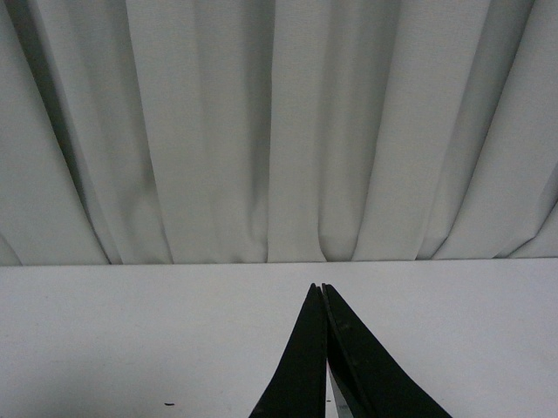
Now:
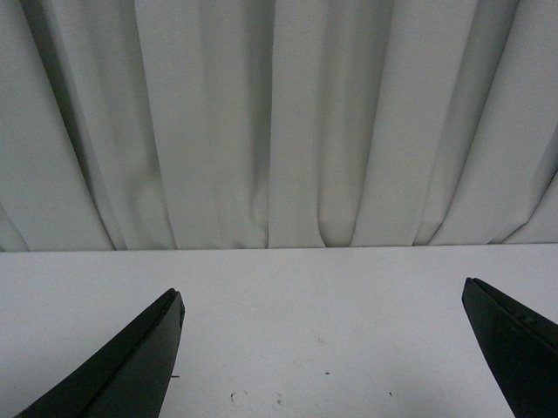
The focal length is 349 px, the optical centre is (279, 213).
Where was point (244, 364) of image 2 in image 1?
[242, 389]
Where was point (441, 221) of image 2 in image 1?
[446, 235]
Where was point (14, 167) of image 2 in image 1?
[3, 180]
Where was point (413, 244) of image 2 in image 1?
[417, 258]
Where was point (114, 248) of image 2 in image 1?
[109, 262]
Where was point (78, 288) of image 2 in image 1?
[70, 305]
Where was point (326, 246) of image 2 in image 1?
[327, 260]
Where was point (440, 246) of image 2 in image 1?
[444, 260]
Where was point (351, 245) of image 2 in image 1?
[353, 259]
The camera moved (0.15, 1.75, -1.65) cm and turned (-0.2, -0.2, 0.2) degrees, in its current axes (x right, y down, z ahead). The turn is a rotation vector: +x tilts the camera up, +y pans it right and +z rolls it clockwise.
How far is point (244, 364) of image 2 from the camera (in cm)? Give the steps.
Same point in image 1: (242, 389)
Lens distortion: small
With the camera's turn undone = (242, 389) rotated by (0.2, 0.2, -0.2) degrees = (244, 388)
Disparity in y = 388 - 364 = 24 px
Pixels from centre = 388 - 213 = 175 px
Depth = (focal length × move down - pixels from centre × move ahead) / disparity = (349 × 1.75 - 175 × (-1.65)) / 24 = (610.75 - (-288.75)) / 24 = 899.5 / 24 = 37.5 cm
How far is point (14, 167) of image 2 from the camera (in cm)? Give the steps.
Same point in image 1: (3, 180)
Lens distortion: small
With the camera's turn undone = (3, 180) rotated by (0.2, 0.2, -0.2) degrees = (5, 180)
Disparity in y = 180 - 167 = 13 px
Pixels from centre = 180 - 213 = -33 px
Depth = (focal length × move down - pixels from centre × move ahead) / disparity = (349 × 1.75 - (-33) × (-1.65)) / 13 = (610.75 - 54.45) / 13 = 556.3 / 13 = 42.8 cm
